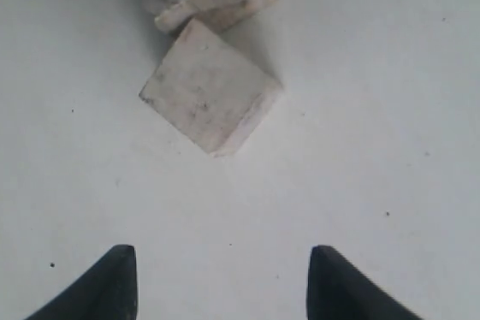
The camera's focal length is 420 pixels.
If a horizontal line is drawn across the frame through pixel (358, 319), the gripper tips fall above it.
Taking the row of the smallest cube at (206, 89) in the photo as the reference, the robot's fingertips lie below it.
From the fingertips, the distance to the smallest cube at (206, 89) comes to 7 centimeters.
